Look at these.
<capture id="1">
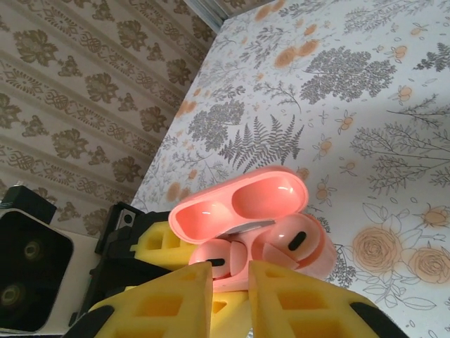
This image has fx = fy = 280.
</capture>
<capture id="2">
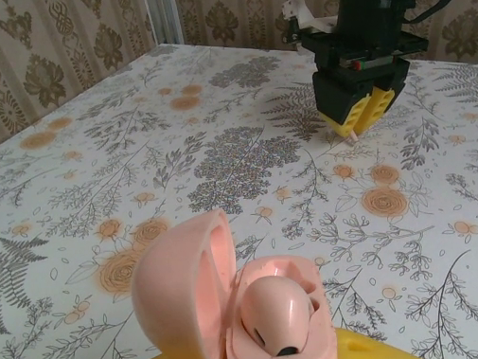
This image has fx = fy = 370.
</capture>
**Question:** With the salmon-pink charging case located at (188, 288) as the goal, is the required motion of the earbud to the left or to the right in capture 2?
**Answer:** Left

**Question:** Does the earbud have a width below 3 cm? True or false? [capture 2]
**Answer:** True

